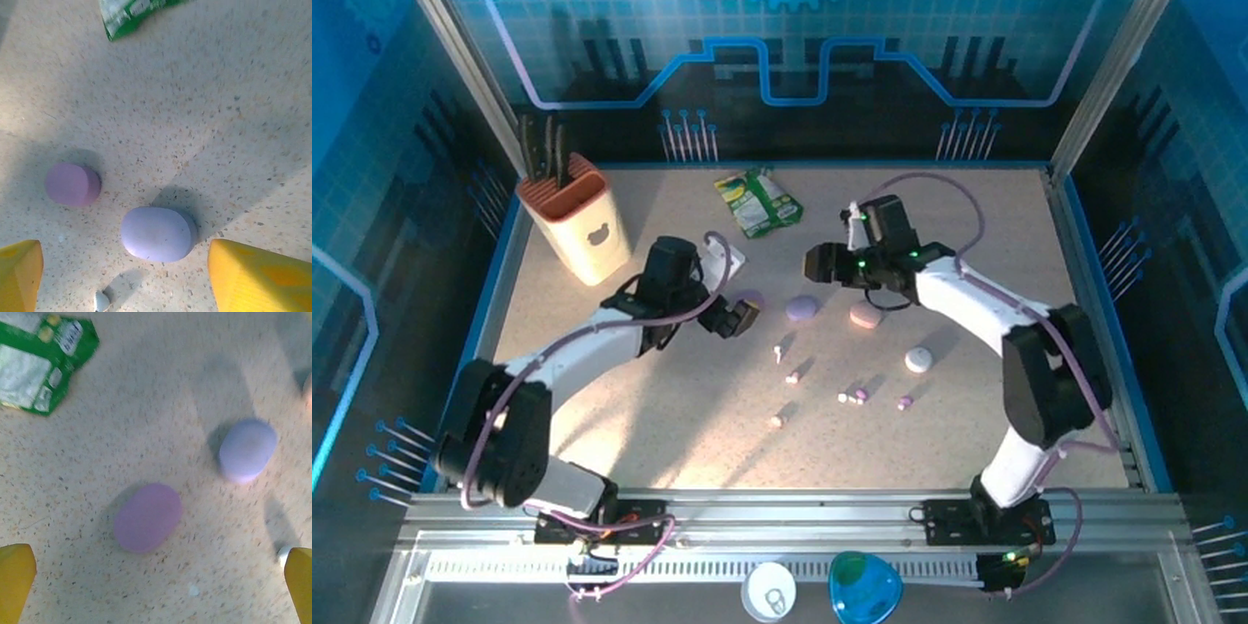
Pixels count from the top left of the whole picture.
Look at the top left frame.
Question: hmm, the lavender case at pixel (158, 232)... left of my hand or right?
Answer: right

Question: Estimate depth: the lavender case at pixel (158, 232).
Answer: 18.9cm

